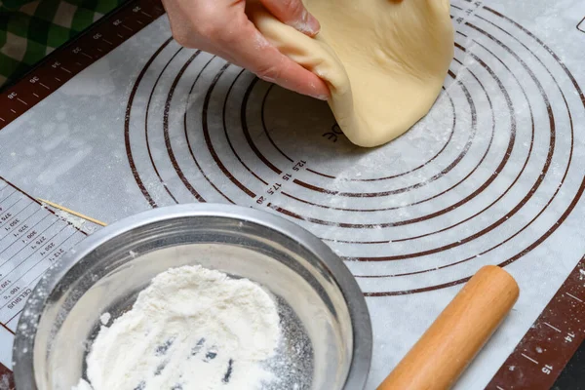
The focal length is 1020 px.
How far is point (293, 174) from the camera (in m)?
0.654
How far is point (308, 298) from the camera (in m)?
0.545
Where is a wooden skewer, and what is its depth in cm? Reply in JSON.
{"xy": [73, 213], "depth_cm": 63.0}
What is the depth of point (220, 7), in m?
0.592
